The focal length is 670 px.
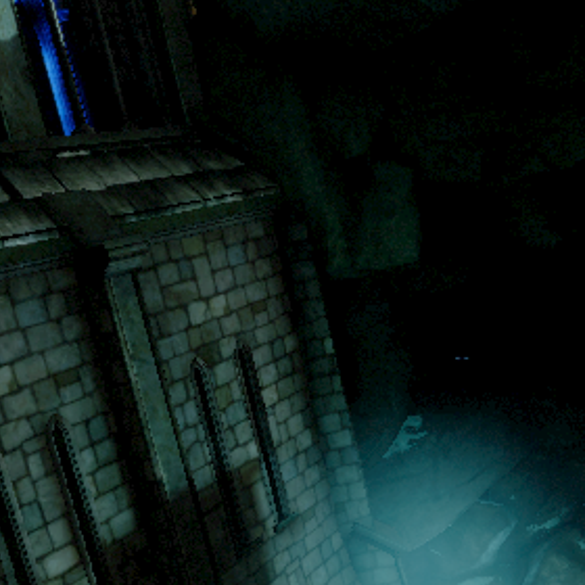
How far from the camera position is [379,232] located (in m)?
11.3

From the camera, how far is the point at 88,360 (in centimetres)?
829

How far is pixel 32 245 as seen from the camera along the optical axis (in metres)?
7.68

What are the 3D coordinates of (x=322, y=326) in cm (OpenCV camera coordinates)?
(45, 64, 1151)

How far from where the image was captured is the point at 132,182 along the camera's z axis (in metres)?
9.37

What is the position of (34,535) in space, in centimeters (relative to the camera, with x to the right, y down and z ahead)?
(-309, 292, 741)

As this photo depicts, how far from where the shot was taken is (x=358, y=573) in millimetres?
11860

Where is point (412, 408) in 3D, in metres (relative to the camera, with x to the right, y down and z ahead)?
(2.51, 2.59, 14.73)

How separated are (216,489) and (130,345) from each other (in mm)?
2882

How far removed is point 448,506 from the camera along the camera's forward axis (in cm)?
1611

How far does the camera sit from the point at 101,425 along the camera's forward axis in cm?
831

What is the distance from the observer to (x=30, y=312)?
7.76 meters

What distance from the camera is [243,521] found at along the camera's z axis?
10.0 meters

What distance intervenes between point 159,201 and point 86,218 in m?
1.31
